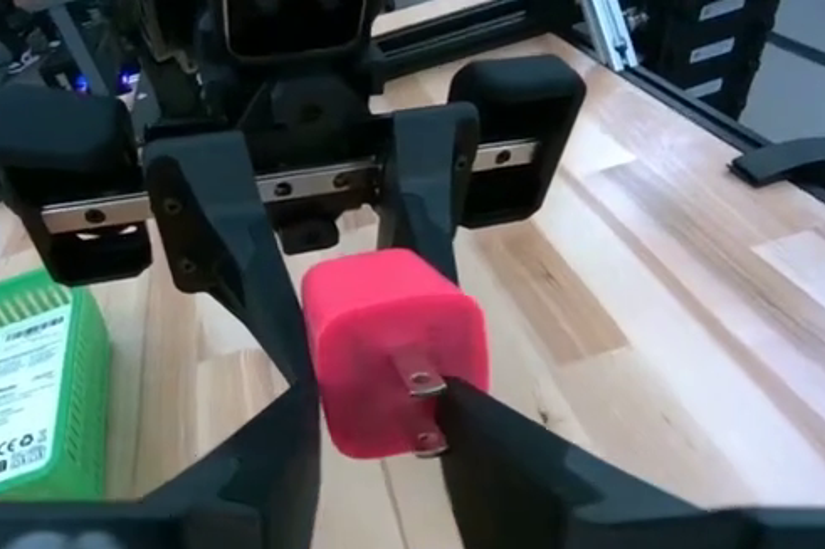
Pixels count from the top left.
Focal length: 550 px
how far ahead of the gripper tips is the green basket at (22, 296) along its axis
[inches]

8.3 inches

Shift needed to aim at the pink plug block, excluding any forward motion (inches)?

0.1 inches to the right, then 0.7 inches up

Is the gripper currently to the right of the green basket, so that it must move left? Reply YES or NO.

YES

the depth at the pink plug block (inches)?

4.1 inches

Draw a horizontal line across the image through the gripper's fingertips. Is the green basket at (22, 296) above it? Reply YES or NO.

YES

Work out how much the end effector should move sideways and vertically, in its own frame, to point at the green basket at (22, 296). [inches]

7.9 inches to the left, then 2.0 inches down

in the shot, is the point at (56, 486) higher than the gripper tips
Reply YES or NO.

NO

